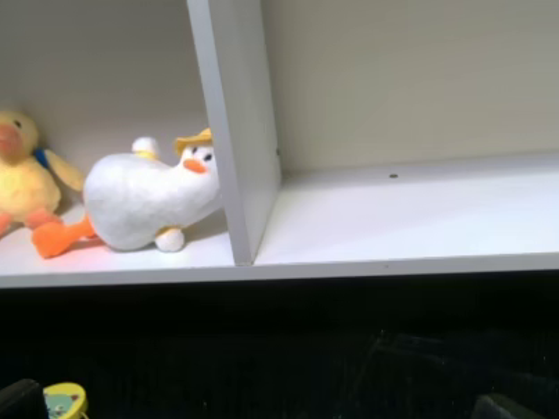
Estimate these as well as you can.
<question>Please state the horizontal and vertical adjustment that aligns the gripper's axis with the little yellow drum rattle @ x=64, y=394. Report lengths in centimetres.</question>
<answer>left by 15.6; down by 18.4</answer>
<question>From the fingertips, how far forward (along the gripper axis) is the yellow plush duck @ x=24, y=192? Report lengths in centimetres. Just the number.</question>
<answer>33.3</answer>
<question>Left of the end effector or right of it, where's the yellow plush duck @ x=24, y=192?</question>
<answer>left</answer>
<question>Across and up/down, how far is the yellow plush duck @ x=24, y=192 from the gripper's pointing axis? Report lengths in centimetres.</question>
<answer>left by 23.7; down by 8.0</answer>
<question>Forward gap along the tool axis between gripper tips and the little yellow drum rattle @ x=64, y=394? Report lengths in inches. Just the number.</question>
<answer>6.9</answer>
